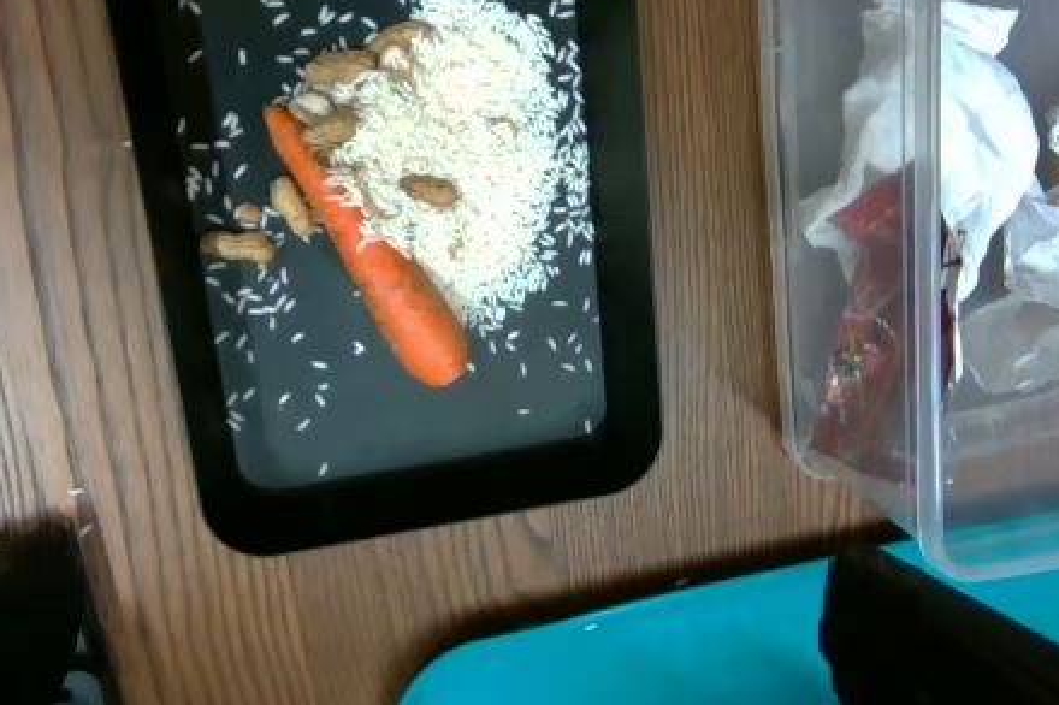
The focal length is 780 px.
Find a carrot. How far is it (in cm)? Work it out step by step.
Location: (417, 323)
Edges: (283, 109), (454, 382)
Size in pixels = √((454 - 283)² + (382 - 109)²) = 322 px
True size ≈ 12.7 cm
Depth = focal length × true size / size in pixels = 780 × 12.7 / 322 = 30.8 cm
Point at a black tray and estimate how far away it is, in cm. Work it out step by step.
Location: (412, 455)
Edges: (148, 210), (642, 177)
Size in pixels = √((642 - 148)² + (210 - 177)²) = 495 px
True size ≈ 20.4 cm
Depth = focal length × true size / size in pixels = 780 × 20.4 / 495 = 32.1 cm
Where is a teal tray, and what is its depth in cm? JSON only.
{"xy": [701, 655], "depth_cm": 39.2}
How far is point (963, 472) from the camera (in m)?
0.387
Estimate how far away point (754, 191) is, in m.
0.352
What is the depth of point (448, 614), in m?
0.364
